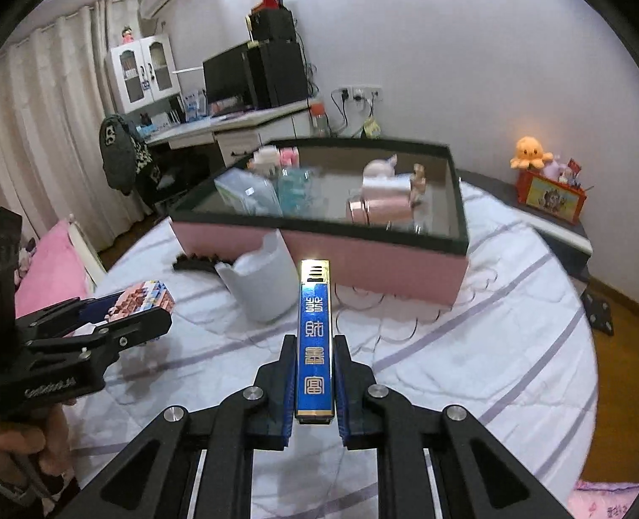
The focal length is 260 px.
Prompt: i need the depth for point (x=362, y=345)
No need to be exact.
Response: 7 inches

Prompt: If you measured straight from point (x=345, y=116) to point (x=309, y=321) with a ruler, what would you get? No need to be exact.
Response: 58 inches

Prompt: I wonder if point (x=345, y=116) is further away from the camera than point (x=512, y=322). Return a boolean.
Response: true

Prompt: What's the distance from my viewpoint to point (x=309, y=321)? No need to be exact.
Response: 4 inches

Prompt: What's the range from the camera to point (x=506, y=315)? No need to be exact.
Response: 6 inches

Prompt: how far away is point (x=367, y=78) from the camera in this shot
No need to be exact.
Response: 43 inches

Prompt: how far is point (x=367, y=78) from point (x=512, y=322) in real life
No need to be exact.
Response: 54 inches

